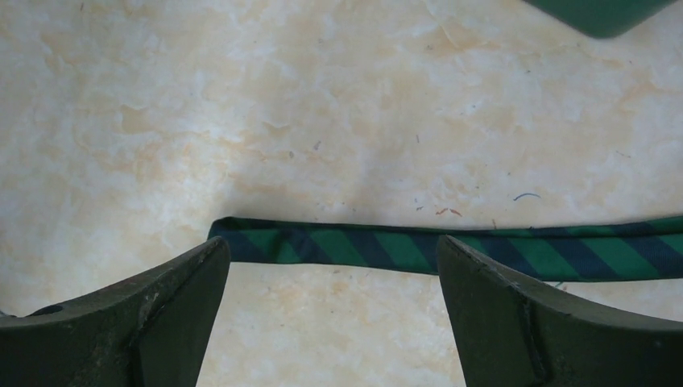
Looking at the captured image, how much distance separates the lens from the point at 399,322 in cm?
30.8

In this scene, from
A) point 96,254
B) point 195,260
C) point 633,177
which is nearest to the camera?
point 195,260

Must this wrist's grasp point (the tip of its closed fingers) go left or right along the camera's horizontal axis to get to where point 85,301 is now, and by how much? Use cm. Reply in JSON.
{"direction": "left", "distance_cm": 5.6}

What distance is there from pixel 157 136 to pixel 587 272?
15.96 inches

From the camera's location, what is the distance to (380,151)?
0.32 m

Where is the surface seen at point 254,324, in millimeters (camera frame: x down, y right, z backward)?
(120, -82, -324)

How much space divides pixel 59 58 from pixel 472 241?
448 millimetres

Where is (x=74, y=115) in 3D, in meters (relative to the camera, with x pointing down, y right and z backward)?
(-0.082, -0.276, -0.355)

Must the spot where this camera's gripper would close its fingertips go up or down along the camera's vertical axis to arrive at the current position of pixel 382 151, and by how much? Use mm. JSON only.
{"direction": "up", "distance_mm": 61}

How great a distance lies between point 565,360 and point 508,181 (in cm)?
25.8

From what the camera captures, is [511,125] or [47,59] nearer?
[511,125]

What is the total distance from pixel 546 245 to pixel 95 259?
0.42 metres

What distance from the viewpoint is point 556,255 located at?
11.13 inches

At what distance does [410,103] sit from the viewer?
313mm

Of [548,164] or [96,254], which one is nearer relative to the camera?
[548,164]

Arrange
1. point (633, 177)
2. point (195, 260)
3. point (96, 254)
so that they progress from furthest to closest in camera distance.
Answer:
point (96, 254) > point (633, 177) > point (195, 260)

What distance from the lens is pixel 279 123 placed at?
327 mm

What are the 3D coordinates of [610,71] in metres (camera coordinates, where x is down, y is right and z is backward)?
(-0.106, 0.228, -0.292)

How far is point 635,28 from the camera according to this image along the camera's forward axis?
29.0 centimetres

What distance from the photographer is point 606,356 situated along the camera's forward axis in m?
0.06

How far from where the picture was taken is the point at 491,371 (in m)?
0.10

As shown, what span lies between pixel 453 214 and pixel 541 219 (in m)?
0.07

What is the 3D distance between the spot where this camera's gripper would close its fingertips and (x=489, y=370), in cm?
7.4

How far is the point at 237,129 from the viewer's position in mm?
332

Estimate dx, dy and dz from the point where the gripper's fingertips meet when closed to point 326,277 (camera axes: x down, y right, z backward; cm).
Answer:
(5.4, -1.0, -16.8)

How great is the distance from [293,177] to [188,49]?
0.549 ft
